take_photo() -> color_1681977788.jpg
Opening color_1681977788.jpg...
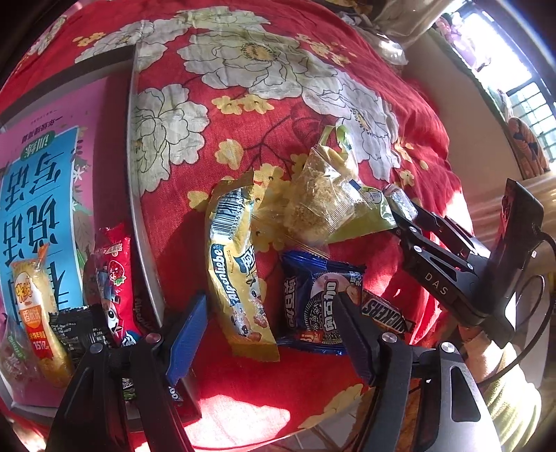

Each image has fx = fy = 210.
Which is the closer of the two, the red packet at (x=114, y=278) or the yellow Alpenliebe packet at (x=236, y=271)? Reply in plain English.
The red packet is closest.
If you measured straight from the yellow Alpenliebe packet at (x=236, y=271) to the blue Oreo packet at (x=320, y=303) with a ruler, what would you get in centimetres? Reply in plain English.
I get 5.8 cm.
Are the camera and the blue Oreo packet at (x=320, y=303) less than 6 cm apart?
No
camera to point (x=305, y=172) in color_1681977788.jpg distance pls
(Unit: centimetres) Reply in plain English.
Point (x=305, y=172) in color_1681977788.jpg sits about 13.9 cm away.
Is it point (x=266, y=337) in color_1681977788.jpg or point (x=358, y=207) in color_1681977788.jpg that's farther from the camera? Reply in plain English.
The farther one is point (x=358, y=207) in color_1681977788.jpg.
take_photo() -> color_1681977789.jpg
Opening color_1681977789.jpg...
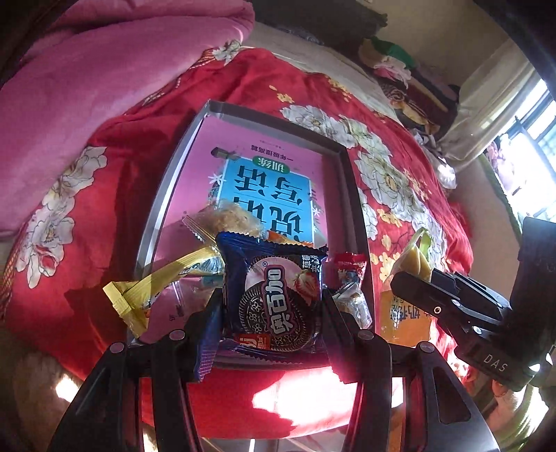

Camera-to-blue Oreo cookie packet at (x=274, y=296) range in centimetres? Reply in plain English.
Roughly 10.4 cm from the viewpoint.
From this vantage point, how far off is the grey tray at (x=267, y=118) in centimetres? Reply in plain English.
27.5 cm from the camera.
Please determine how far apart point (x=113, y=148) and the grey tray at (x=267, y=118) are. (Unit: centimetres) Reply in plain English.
My estimate is 21.4 cm.
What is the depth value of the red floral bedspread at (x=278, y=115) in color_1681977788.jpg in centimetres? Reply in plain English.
The depth is 15.5 cm.
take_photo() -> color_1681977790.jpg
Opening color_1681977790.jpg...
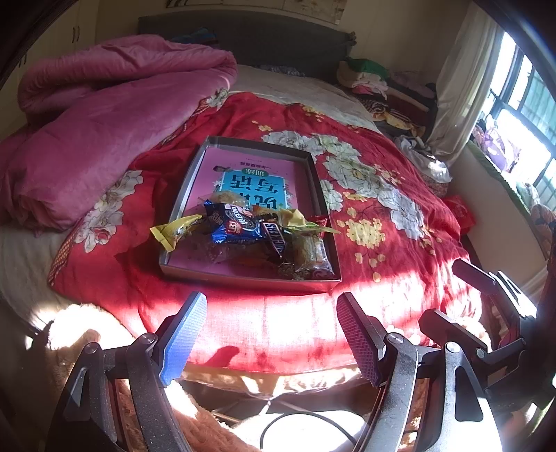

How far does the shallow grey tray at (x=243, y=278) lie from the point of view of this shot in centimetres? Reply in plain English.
23.5 cm.
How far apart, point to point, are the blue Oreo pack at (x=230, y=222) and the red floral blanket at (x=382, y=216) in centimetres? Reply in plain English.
Estimated: 30.6 cm.
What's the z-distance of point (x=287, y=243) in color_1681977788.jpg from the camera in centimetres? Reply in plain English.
Roughly 14.6 cm.
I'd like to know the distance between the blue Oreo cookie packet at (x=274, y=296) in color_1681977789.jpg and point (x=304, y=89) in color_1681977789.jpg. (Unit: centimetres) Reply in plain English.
Close to 53.6 cm.
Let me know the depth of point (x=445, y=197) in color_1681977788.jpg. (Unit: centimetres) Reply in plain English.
About 22.7 cm from the camera.
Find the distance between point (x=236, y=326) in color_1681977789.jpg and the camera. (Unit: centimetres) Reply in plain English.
10.0 cm from the camera.
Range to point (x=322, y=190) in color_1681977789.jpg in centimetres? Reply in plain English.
About 28.3 cm from the camera.
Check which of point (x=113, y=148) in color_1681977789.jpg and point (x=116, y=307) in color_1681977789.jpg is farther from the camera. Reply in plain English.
Looks like point (x=113, y=148) in color_1681977789.jpg.
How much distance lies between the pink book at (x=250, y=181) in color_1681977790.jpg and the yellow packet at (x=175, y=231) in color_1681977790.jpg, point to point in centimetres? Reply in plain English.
Approximately 19.2 cm.
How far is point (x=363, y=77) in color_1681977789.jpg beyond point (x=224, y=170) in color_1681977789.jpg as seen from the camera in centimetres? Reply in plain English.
It's 66.7 cm deeper.
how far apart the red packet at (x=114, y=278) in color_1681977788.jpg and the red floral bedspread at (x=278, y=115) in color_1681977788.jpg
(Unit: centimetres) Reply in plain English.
Roughly 16.3 cm.
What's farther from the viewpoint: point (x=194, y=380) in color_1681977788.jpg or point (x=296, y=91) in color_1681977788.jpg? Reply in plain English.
Point (x=296, y=91) in color_1681977788.jpg is deeper.
